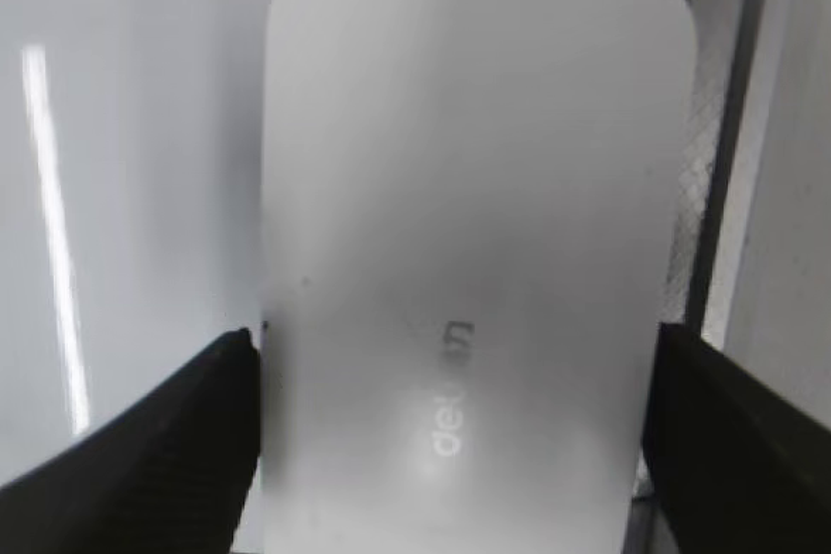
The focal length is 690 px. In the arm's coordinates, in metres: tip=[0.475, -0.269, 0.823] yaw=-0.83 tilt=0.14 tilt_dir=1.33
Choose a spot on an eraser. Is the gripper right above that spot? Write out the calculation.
Eraser: at (467, 197)
Going straight down, the gripper lands at: (448, 372)
Offset right in the image ≈ 0.003 m
Offset up in the image ≈ 0.034 m
Image right, in the arm's axes = (cos(yaw), sin(yaw)) = (cos(-0.83), sin(-0.83)) = (0.675, -0.738)
Image up, in the arm's axes = (-sin(yaw), cos(yaw)) = (0.738, 0.675)
Move = offset right · image right + offset up · image up = 0.003 · (0.675, -0.738) + 0.034 · (0.738, 0.675) = (0.027, 0.021) m
Target = tip + move = (0.475, -0.269) + (0.027, 0.021) = (0.502, -0.248) m
Distance to move = √(0.027² + 0.021²) = 0.034 m
Lined up (within 0.02 m)? 0.034 ≥ 0.02, so no
